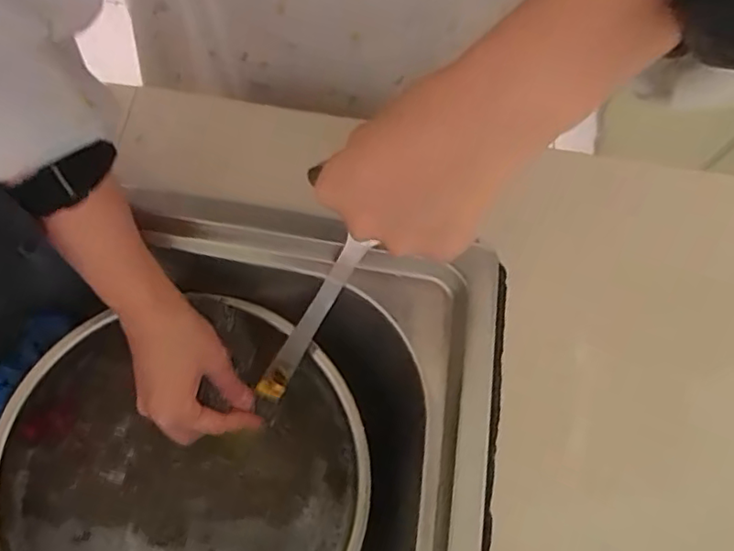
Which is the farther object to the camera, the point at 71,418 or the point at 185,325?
the point at 71,418

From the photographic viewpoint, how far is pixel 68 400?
445mm

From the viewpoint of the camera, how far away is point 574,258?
2.183 ft

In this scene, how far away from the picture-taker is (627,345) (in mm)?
598

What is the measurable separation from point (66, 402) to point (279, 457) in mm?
176

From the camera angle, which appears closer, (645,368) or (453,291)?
(453,291)

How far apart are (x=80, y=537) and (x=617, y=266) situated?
0.549 m

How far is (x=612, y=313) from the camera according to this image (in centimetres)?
62.0

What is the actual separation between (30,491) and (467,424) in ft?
1.062

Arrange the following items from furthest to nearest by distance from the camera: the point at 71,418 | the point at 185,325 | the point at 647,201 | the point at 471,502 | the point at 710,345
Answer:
the point at 647,201 → the point at 710,345 → the point at 71,418 → the point at 185,325 → the point at 471,502

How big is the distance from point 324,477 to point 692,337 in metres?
0.347

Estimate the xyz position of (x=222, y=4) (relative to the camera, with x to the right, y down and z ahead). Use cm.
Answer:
(-10.2, -18.7, 41.1)

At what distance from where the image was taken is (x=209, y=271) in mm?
457

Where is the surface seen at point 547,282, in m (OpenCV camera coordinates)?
(0.193, 0.010, 0.676)

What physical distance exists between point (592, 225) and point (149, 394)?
49.3 cm

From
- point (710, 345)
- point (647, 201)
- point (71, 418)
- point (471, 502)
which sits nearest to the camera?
point (471, 502)

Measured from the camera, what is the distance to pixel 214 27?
0.432 m

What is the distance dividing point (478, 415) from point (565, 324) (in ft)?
1.051

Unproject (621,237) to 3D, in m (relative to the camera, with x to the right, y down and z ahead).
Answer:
(0.254, -0.036, 0.641)

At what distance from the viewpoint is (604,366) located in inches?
23.80

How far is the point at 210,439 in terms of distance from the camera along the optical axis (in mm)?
425

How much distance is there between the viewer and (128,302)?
1.196 ft

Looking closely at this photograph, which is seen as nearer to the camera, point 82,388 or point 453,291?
point 453,291
